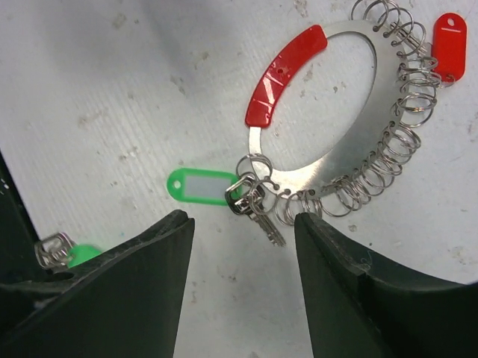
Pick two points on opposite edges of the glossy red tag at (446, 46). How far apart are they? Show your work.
Real span ≈ 2.2 cm
Edges: (432, 46), (465, 48)
Span in the image = √((465 − 432)² + (48 − 46)²) = 33 px
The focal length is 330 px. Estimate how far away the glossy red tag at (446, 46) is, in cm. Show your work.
Depth = focal length × real span ÷ span in the image = 330 × 2.2 ÷ 33 = 22.0 cm
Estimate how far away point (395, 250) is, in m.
0.217
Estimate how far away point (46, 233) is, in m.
0.214
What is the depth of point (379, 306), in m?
0.058
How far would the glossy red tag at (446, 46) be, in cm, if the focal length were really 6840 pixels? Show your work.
Depth = focal length × real span ÷ span in the image = 6840 × 2.2 ÷ 33 = 456.0 cm
